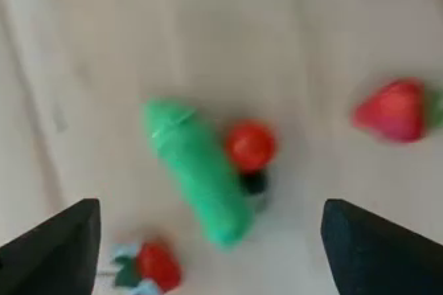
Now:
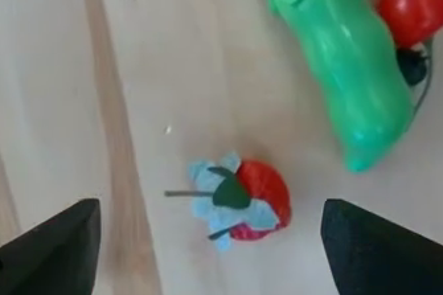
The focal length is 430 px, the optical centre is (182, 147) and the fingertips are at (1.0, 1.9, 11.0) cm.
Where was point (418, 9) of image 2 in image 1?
[251, 151]
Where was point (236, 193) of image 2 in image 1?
[130, 276]
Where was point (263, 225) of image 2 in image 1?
out of view
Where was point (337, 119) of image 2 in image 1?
[200, 221]
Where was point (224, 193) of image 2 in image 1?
[121, 277]
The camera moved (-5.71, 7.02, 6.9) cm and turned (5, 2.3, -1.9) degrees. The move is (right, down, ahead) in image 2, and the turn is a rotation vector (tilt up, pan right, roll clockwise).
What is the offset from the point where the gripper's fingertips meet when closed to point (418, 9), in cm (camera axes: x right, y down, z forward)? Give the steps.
In image 1: (251, 151)
Lens distortion: small
With the camera's turn undone = (251, 151) rotated by (-5, -2.3, 1.9) degrees = (233, 191)
Disparity in x = 233 - 418 = -185 px
Pixels from centre = 233 - 182 = 51 px
Depth = (focal length · move right - pixels from centre · move ahead) / disparity = (430 · (-5.71) - 51 · 6.9) / (-185) = (-2455.3 - 351.9) / (-185) = -2807.2 / (-185) = 15.2 cm
Right of the camera ≈ 8.5 cm
Down from the camera ≈ -4.9 cm
Offset = (right, down, depth) - fingertips = (8.5, -4.9, 15.2) - (1.0, 1.9, 11.0) = (7.5, -6.8, 4.2) cm
Would closing now pinch that exact spot? no
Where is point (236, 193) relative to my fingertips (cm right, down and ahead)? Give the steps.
In image 1: (130, 276)
Lens distortion: small
With the camera's turn undone = (130, 276) rotated by (-5, -2.3, 1.9) degrees = (105, 317)
Disparity in x = 105 - 236 = -131 px
Pixels from centre = 105 - 182 = -77 px
Depth = (focal length · move right - pixels from centre · move ahead) / disparity = (430 · (-5.71) - (-77) · 6.9) / (-131) = (-2455.3 - (-531.3)) / (-131) = -1924 / (-131) = 14.7 cm
Right of the camera = (x - centre x) · depth / focal length = (236 - 182) · 14.7 / 430 = 1.8 cm
Down from the camera = (y - centre y) · depth / focal length = (193 - 147) · 14.7 / 430 = 1.6 cm
Offset = (right, down, depth) - fingertips = (1.8, 1.6, 14.7) - (1.0, 1.9, 11.0) = (0.8, -0.3, 3.7) cm
Would closing now pinch that exact spot? no
